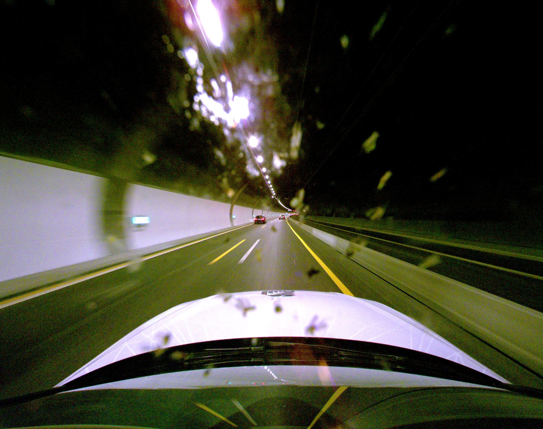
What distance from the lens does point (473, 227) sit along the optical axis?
10280 mm

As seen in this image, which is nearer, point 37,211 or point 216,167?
point 37,211

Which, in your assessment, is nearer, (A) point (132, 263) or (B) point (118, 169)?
(A) point (132, 263)

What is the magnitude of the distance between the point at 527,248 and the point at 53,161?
16.5 meters

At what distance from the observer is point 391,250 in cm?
834

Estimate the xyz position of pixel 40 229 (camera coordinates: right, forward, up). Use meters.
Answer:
(-6.78, 5.87, -0.47)

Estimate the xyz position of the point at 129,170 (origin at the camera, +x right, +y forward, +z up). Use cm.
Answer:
(-631, 881, 185)

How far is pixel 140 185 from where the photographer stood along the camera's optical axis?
979 cm

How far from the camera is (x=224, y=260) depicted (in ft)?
22.3

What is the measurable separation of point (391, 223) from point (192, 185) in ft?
55.1

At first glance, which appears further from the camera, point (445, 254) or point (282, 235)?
point (282, 235)

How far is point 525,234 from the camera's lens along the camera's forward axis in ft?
26.5

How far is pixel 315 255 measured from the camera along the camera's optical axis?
743 cm

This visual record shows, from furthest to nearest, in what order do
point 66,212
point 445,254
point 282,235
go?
point 282,235 → point 445,254 → point 66,212

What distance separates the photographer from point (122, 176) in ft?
28.0

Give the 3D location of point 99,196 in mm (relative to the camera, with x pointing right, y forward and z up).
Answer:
(-6708, 7736, 644)

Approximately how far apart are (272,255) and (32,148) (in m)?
7.43

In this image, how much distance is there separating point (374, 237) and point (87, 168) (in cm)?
1460

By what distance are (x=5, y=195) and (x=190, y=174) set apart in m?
9.00

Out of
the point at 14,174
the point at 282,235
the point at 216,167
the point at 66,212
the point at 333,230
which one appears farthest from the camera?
the point at 333,230

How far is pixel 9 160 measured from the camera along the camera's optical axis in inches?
199

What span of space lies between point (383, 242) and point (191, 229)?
1307 cm

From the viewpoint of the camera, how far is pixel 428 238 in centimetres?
1173
